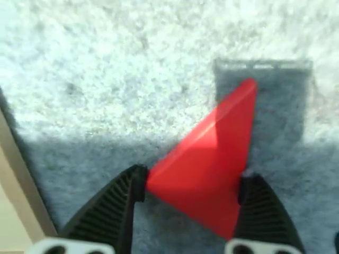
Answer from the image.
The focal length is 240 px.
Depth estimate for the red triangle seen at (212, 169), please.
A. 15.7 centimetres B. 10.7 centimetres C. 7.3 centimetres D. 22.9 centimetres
B.
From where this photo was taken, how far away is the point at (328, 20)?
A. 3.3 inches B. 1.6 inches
A.
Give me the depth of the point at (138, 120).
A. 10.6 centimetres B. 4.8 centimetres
A.
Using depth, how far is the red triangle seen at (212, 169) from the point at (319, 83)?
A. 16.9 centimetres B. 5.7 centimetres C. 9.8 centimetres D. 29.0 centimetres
B.
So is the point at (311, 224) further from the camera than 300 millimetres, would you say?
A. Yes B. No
B.
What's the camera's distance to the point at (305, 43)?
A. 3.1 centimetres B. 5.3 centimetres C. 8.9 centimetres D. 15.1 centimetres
C.
